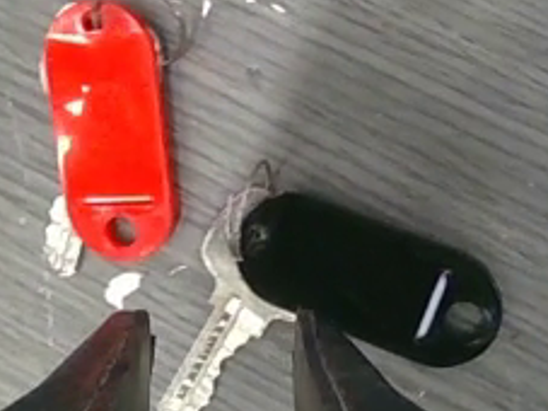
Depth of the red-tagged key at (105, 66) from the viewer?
approx. 0.168m
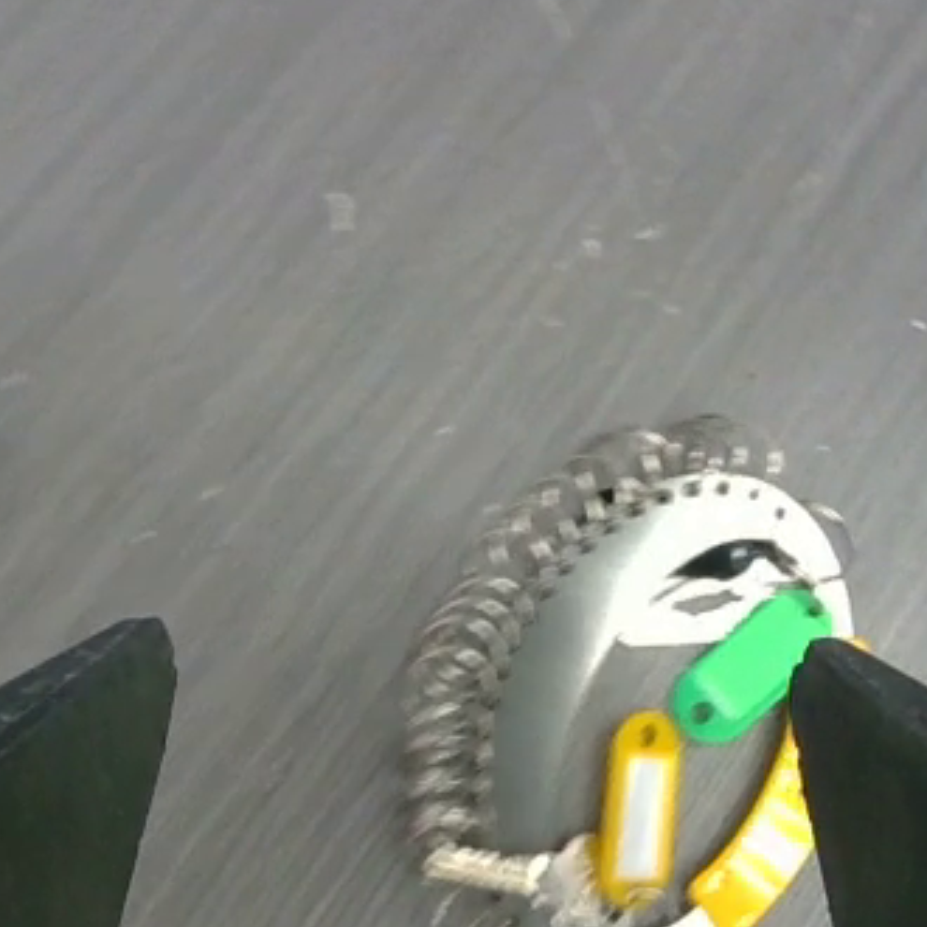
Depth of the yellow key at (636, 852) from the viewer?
approx. 0.270m
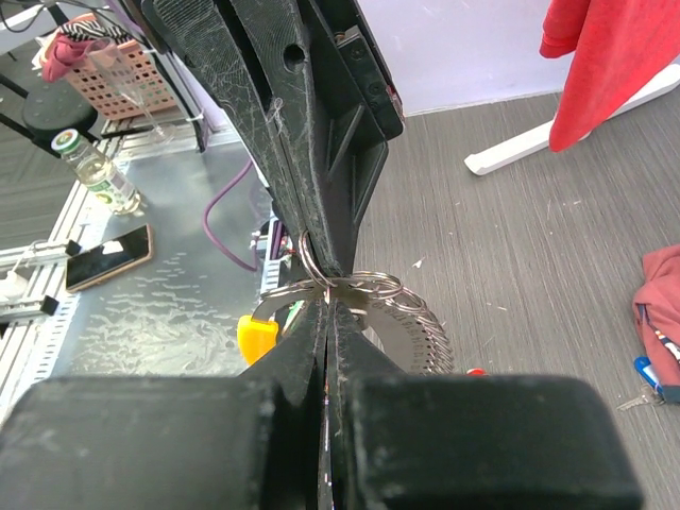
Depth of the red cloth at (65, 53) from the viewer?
approx. 0.800m
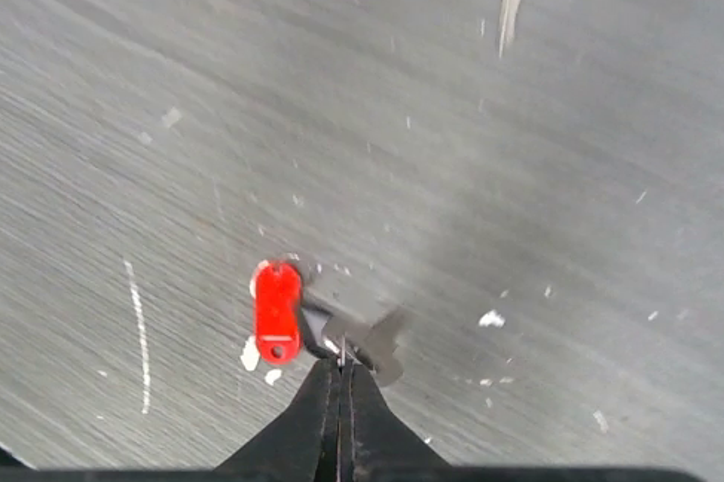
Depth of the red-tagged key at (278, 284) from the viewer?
approx. 0.274m
